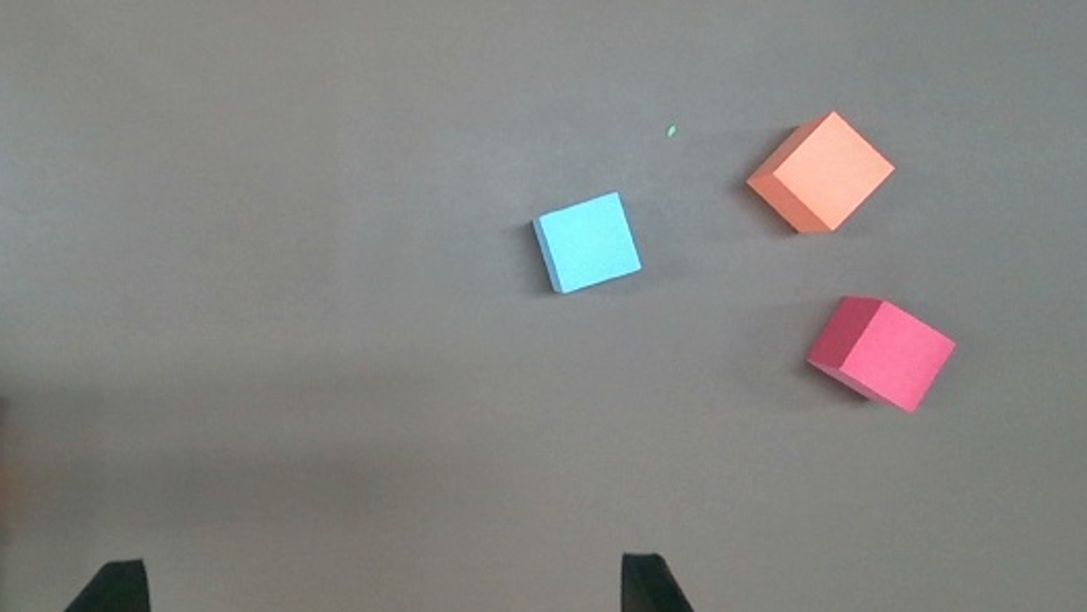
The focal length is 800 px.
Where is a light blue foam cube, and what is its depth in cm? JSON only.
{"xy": [587, 245], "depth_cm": 56.7}
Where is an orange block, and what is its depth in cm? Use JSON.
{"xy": [817, 178], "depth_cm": 56.4}
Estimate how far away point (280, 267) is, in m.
0.639
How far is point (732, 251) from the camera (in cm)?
62.5
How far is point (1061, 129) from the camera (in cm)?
61.3
